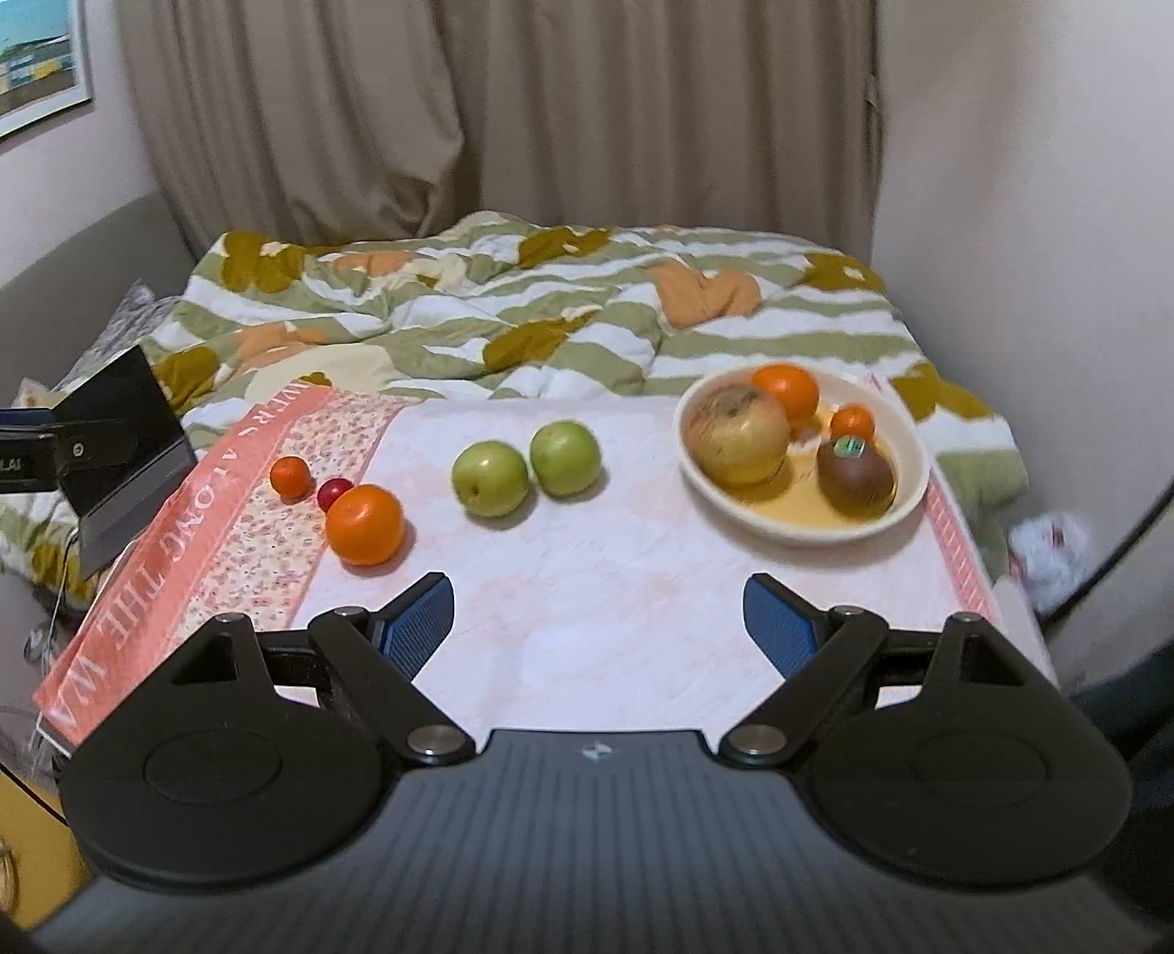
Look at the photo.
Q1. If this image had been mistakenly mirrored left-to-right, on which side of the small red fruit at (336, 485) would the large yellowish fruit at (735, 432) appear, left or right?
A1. left

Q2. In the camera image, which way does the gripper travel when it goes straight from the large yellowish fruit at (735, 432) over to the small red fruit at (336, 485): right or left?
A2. left

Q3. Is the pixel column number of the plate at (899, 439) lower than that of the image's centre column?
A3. no

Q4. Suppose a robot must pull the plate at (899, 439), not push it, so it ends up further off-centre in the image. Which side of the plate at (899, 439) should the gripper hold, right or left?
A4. right

